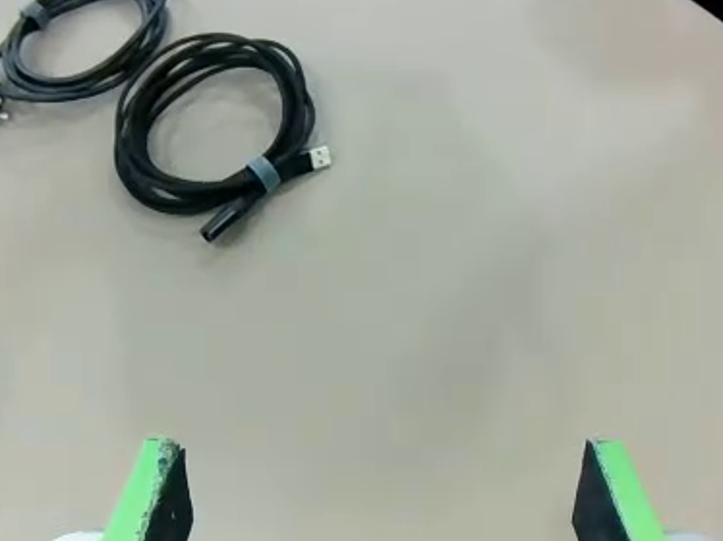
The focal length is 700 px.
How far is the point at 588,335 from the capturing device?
36.5cm

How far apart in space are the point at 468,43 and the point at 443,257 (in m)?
0.17

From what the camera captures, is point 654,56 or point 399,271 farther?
point 654,56

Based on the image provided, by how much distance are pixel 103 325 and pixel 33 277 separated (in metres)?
0.07

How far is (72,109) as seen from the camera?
19.04 inches

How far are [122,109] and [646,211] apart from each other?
0.35m

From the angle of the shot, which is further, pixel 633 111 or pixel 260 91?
pixel 260 91

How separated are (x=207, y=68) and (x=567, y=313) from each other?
29.7 cm

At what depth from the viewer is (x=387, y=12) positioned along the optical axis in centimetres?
48.2

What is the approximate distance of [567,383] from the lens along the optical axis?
0.36m

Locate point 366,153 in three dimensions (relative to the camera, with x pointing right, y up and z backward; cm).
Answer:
(0.3, 7.3, -43.1)

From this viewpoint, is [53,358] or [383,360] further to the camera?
[53,358]

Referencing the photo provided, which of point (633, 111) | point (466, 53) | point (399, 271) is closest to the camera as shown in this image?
point (399, 271)

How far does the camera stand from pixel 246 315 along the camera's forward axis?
1.296ft

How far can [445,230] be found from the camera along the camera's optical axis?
0.40 meters

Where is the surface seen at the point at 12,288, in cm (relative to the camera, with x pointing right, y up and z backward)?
(-23.2, -1.2, -42.4)

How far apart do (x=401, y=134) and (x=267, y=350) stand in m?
0.16

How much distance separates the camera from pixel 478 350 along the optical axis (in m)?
0.37

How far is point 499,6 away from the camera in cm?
47.3

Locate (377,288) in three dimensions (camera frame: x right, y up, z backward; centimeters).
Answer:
(0.9, -1.0, -39.2)

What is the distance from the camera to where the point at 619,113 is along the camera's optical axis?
16.63 inches

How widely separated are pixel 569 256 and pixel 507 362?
74 millimetres

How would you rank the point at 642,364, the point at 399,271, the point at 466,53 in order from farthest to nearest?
the point at 466,53, the point at 399,271, the point at 642,364
